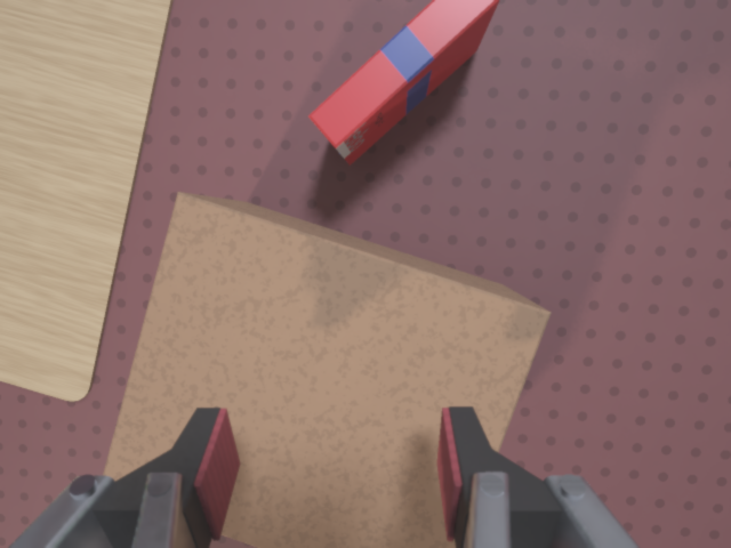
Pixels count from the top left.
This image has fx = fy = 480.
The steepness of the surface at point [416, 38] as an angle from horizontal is 0 deg.
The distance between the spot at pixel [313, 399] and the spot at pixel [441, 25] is 12.3 cm.
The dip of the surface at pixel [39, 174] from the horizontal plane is 0 deg.
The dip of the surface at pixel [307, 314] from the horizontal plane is 0 deg.
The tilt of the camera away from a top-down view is 7 deg.
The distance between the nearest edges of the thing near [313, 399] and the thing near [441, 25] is 2.8 cm.
